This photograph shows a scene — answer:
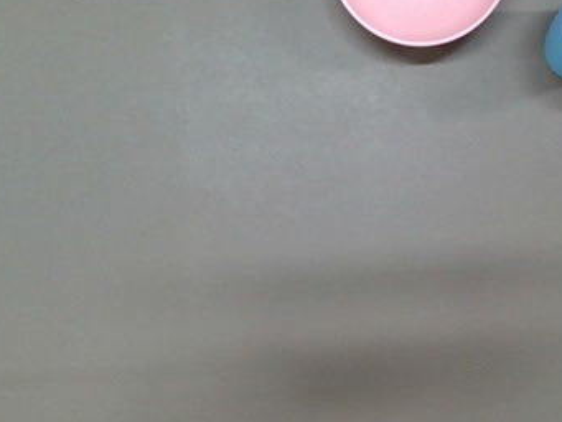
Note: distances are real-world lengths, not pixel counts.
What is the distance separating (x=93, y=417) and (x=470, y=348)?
33.7 centimetres

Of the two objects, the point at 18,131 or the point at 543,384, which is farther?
the point at 18,131

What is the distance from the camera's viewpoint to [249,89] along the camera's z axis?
1.760ft

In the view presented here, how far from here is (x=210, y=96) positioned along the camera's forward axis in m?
0.541

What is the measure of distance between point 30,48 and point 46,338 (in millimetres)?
244

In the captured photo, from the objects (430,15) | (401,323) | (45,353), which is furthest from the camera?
(45,353)

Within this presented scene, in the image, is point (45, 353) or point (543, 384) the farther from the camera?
point (45, 353)

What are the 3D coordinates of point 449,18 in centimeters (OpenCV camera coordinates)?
(13.0, -14.8, 49.1)

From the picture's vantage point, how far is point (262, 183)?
0.540 m

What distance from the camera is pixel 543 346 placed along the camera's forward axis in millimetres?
520

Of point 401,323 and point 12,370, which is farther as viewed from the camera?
point 12,370

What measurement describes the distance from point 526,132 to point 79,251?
15.28 inches

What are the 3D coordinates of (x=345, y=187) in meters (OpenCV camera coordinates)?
(0.054, -0.019, 0.532)

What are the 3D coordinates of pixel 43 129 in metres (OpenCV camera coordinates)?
(-0.195, -0.067, 0.560)

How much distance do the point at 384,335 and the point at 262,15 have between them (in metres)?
0.283

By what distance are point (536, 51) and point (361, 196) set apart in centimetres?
18.4

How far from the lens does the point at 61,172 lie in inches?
22.05

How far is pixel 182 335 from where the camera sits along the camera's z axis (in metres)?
0.557

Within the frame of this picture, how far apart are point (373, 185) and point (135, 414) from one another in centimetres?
28.9

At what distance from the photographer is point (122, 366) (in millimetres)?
565

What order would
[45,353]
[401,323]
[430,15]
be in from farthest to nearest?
[45,353], [401,323], [430,15]

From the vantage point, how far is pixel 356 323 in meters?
0.538

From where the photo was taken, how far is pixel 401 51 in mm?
520
